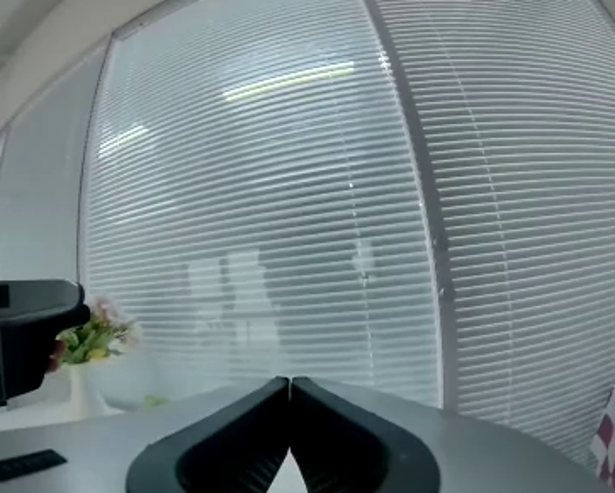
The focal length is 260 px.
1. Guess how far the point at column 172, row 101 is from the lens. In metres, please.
Depth: 0.645 m.
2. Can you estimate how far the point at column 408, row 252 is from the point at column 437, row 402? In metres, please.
0.347 m
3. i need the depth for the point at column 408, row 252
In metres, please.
Its depth is about 0.521 m.
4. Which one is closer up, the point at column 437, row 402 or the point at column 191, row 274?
The point at column 437, row 402 is the nearer one.
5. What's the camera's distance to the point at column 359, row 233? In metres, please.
It's roughly 0.541 m from the lens.
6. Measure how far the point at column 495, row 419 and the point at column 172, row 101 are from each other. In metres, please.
Around 1.200 m.
